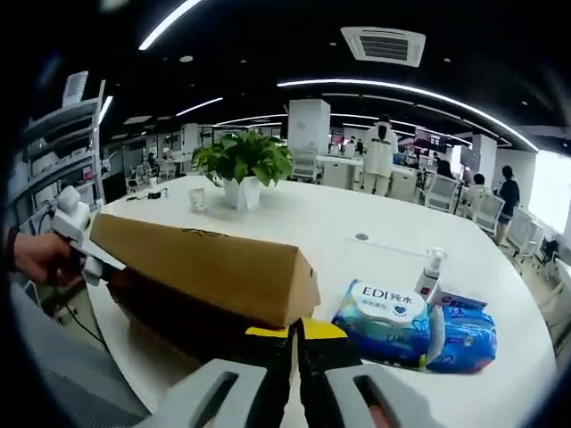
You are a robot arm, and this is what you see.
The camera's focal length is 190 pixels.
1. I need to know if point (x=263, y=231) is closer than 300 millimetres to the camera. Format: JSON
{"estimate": false}
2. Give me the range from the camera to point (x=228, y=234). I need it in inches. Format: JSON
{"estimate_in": 20.6}
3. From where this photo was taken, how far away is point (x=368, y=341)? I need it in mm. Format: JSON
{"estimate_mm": 201}
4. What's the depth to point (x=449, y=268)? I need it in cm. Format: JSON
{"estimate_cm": 37.6}
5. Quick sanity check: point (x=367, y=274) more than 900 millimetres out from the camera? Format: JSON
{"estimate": false}
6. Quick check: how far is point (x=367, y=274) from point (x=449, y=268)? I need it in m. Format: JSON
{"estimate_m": 0.261}
